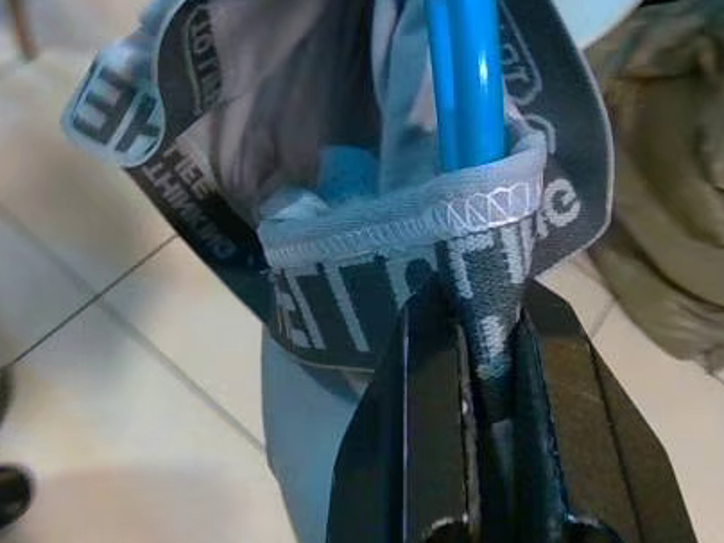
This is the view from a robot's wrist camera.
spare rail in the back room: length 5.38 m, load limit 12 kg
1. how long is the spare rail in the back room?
the spare rail is 5.38 m long.
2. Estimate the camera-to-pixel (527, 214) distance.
8.6 cm
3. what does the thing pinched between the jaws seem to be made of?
stretchy knit fabric
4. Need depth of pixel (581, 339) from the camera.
8.4 cm
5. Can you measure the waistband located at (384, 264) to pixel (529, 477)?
3.7 cm
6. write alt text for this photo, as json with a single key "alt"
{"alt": "black gripper jaws pinching the lettered elastic band of a garment, with shiny blue tubing above and a pale floor below"}
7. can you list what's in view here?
there's a dark gripper, a piece of clothing with a lettered elastic band, shiny blue tubing, a tiled floor and some brownish crumpled material off to the right.
